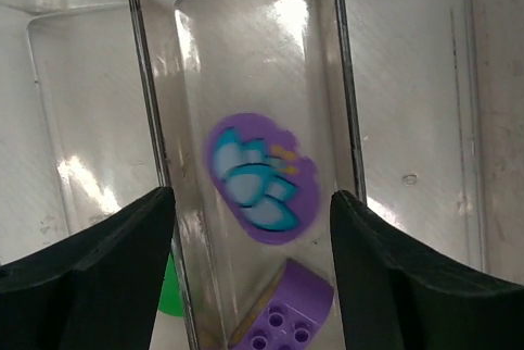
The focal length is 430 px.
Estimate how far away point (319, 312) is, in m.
0.222
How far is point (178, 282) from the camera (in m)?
0.182
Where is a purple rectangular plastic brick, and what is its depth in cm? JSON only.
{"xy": [289, 313], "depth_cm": 21.9}
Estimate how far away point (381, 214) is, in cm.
23.5
